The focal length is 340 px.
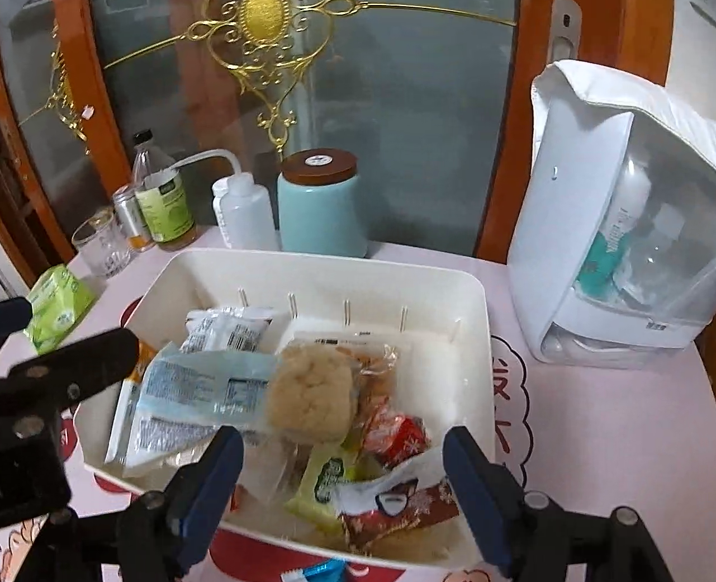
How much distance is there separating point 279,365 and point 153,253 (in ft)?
1.245

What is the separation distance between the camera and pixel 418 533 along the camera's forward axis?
19.7 cm

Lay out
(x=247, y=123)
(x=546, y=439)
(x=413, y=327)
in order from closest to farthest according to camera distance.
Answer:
(x=546, y=439) < (x=413, y=327) < (x=247, y=123)

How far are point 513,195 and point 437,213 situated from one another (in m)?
0.117

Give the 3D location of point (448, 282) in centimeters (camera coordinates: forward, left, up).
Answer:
(30.8, -8.3, 0.9)

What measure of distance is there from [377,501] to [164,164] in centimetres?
48.5

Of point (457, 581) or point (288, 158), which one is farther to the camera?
point (288, 158)

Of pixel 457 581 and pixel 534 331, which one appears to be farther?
pixel 534 331

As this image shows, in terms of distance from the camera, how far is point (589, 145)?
194 millimetres

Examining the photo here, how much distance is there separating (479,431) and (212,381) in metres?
0.202

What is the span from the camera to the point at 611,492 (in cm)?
21.8

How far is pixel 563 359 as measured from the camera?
31.7 centimetres

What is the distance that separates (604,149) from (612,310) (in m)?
0.138

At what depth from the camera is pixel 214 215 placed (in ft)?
1.825

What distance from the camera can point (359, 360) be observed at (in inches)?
11.35

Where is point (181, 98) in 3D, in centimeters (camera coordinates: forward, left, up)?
(40.3, 25.4, 30.0)

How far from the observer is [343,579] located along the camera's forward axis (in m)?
0.180

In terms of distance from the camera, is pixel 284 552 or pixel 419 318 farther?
pixel 419 318

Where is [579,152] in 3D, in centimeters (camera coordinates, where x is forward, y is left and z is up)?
(20.9, -17.0, 11.4)

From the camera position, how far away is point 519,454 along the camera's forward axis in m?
0.258

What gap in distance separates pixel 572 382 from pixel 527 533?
320 millimetres

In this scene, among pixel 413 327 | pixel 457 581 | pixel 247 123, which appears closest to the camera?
pixel 457 581

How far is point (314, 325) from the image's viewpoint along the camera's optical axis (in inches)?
14.22
